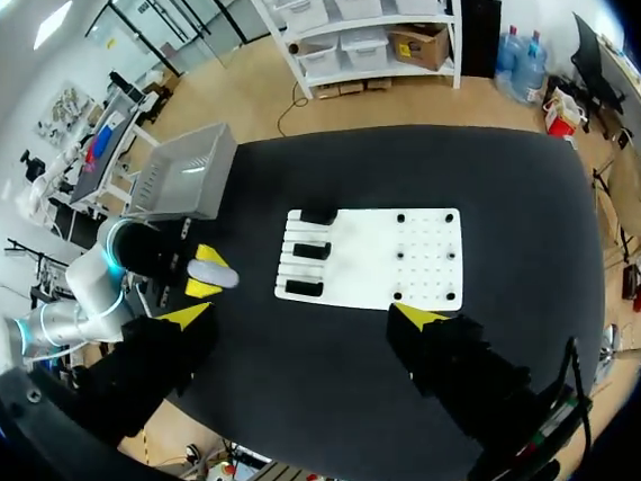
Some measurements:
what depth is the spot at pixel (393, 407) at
282 millimetres.
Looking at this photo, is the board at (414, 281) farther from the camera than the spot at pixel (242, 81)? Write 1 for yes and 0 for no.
0
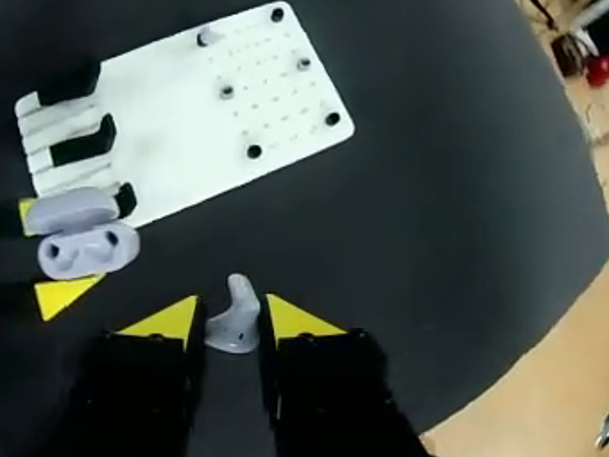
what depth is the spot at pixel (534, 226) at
408 millimetres.
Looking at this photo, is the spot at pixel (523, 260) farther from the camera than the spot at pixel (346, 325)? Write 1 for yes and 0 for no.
1
